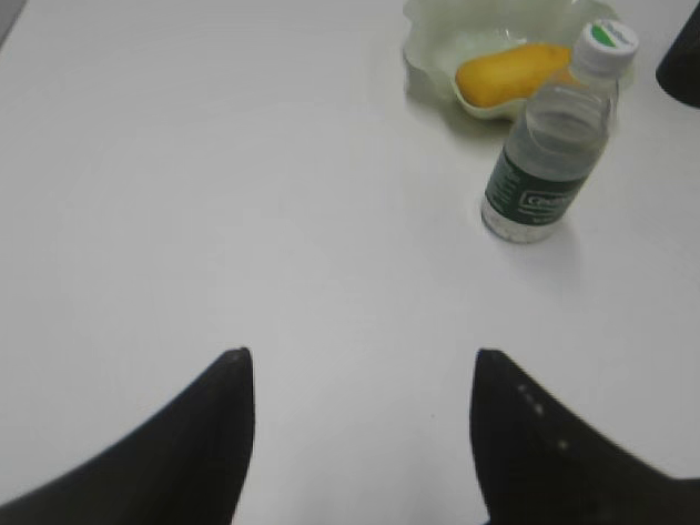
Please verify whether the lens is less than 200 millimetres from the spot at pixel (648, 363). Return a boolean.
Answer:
False
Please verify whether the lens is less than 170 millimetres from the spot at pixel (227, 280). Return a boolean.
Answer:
False
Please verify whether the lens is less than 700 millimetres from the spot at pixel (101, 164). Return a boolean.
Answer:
True
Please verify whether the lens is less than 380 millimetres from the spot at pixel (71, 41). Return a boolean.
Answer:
False
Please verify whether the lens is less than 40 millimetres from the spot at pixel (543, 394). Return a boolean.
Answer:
False
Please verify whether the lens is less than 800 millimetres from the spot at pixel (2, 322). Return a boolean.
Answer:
True
